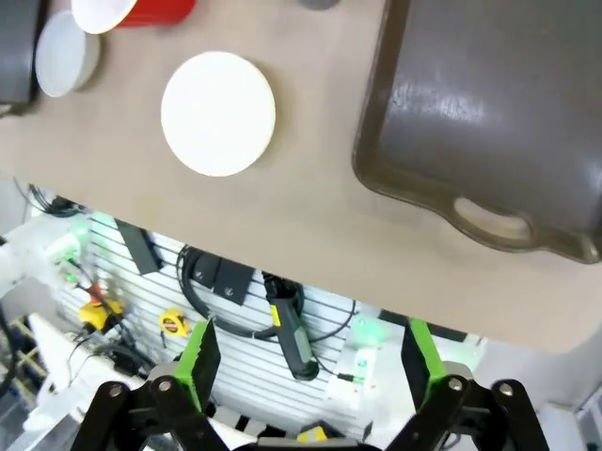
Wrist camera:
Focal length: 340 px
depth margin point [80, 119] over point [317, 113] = 3 inches.
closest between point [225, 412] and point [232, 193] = Point [232, 193].
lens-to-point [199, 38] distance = 12 inches.
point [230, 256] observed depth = 15 inches.
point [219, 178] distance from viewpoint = 14 inches.
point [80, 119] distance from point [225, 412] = 27 inches.
